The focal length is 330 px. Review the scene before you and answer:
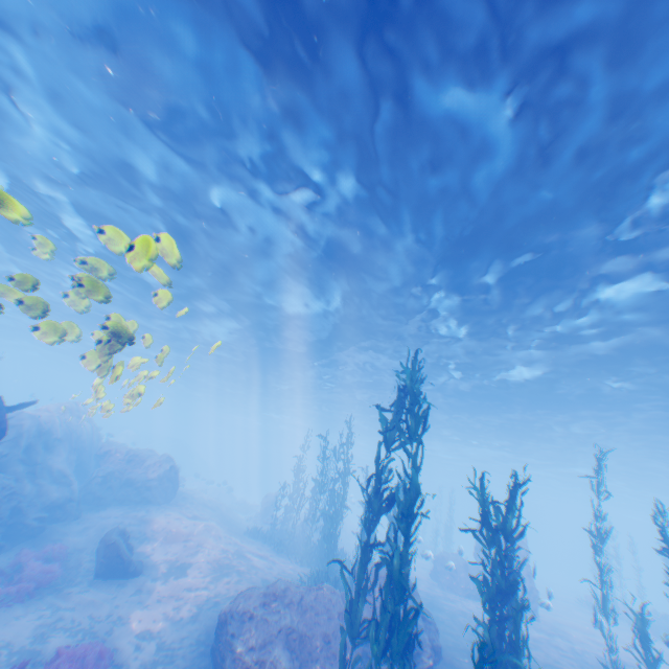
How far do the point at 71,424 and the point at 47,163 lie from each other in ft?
52.2

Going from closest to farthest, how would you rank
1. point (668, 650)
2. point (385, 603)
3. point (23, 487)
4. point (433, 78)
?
point (385, 603) < point (433, 78) < point (23, 487) < point (668, 650)

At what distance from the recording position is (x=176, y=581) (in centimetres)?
1309

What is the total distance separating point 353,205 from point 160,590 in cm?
1588

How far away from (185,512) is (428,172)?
68.6 ft

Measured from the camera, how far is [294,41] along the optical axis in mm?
7816

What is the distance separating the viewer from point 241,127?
1004cm

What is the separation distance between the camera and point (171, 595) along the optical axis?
484 inches

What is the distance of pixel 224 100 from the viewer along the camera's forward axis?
31.0 feet

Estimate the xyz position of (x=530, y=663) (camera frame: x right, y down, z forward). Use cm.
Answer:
(679, 1139, 1159)

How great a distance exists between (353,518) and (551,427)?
6173cm

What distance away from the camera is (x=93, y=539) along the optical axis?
15266 millimetres

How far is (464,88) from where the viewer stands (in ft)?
25.9

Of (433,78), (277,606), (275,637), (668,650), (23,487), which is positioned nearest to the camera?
(433,78)

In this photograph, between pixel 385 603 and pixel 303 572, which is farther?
pixel 303 572

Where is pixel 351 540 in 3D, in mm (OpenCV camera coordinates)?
(1605, 19210, 31125)

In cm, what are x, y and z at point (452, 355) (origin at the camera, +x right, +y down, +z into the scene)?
(721, 131, 2050)

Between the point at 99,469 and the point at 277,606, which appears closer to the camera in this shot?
the point at 277,606

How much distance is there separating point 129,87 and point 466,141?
384 inches

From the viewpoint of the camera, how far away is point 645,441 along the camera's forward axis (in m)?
26.4

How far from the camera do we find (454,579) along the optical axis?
68.7ft

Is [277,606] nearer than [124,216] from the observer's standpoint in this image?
Yes

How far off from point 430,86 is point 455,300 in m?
9.19
